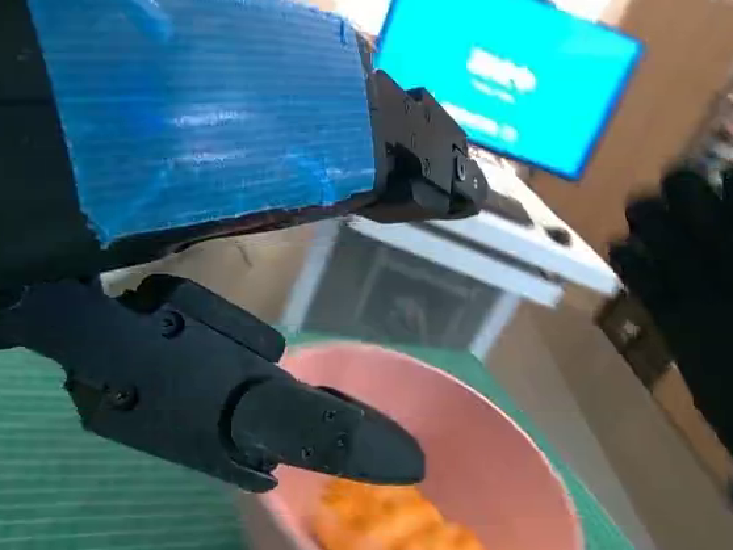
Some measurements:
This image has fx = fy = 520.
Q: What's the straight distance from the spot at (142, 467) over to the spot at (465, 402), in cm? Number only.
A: 21.3
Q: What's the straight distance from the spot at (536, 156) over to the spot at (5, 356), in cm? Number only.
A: 115.8
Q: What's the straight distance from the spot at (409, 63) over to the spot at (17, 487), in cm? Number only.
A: 111.9
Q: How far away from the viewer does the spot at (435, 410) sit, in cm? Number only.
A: 36.6
